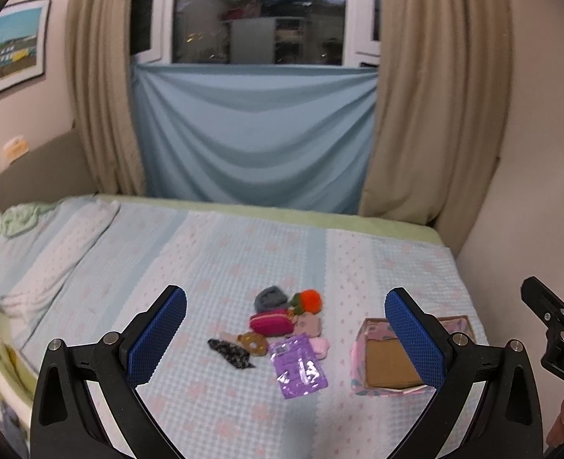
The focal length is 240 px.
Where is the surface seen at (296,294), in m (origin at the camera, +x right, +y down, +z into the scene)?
(0.039, 0.177, 0.621)

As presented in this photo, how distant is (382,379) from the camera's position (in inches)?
17.73

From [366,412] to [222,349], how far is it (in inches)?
15.19

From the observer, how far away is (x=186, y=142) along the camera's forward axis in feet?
3.355

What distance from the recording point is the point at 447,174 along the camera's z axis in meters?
0.764

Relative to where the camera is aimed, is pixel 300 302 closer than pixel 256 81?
Yes

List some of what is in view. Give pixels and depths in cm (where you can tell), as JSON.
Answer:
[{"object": "grey ball", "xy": [270, 297], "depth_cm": 62.6}, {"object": "dark patterned cloth", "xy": [231, 352], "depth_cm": 52.5}, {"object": "orange pompom", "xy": [310, 300], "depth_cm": 61.0}, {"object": "bunched quilt", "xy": [29, 251]}, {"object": "blue cloth", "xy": [252, 139], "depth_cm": 100.1}, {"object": "magenta pouch", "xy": [270, 323], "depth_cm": 55.2}]

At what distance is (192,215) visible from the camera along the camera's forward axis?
1091 millimetres

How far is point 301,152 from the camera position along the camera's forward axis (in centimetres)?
101.9

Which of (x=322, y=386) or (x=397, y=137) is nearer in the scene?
(x=322, y=386)

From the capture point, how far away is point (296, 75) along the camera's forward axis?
2.723 feet

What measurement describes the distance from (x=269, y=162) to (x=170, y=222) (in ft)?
1.794

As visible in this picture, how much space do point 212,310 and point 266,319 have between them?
18.9 centimetres

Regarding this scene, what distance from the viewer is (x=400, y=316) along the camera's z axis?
0.308ft

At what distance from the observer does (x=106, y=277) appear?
0.702 metres

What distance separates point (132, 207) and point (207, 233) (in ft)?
1.919

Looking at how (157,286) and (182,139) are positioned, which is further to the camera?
(182,139)

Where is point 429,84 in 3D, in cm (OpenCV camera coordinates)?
(51.3, -50.7, 58.5)
